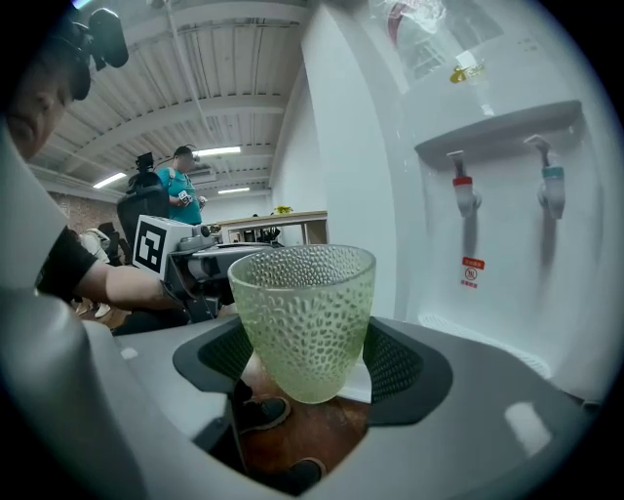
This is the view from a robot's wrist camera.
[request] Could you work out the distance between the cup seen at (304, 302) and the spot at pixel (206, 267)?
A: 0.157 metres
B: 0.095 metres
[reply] A: 0.157 metres
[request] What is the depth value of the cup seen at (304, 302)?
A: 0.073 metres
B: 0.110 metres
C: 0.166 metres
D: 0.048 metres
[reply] D: 0.048 metres
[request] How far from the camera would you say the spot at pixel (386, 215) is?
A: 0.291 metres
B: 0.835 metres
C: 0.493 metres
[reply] C: 0.493 metres
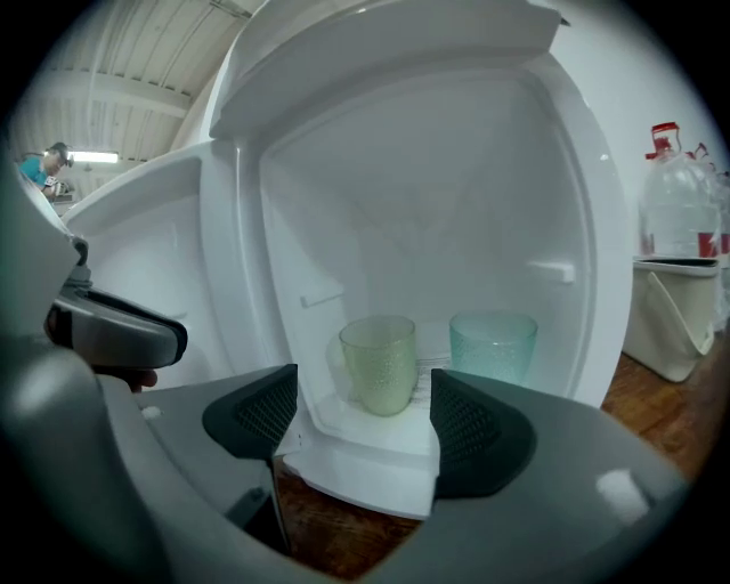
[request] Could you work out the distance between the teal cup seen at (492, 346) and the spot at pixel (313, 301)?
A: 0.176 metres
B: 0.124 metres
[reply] A: 0.176 metres
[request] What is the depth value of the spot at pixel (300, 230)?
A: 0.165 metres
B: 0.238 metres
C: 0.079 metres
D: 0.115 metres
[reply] A: 0.165 metres
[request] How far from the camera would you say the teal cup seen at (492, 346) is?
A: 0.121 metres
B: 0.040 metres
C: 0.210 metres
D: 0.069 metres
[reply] A: 0.121 metres
